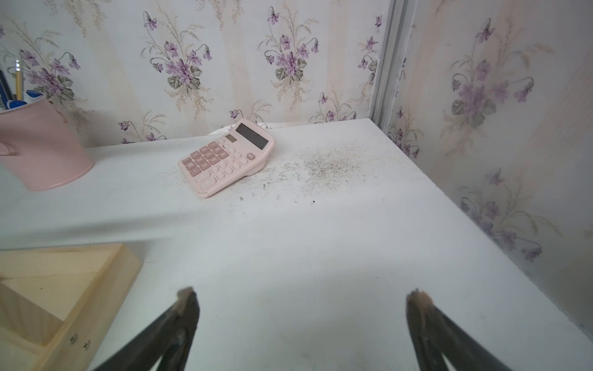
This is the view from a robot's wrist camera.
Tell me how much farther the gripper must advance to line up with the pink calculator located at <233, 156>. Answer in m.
Approximately 0.268m
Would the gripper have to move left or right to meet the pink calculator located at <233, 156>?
Left
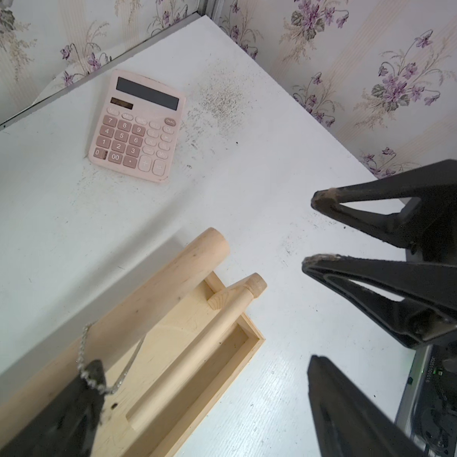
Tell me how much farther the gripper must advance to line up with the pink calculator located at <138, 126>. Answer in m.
Approximately 0.357m
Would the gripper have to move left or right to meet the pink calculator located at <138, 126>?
Left
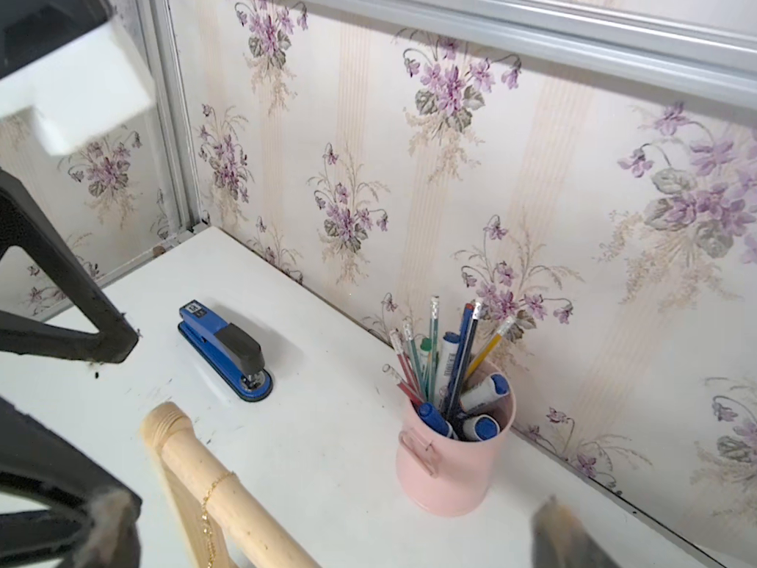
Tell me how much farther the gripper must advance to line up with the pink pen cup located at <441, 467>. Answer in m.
Approximately 0.238m
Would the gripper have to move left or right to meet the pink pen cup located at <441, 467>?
Right
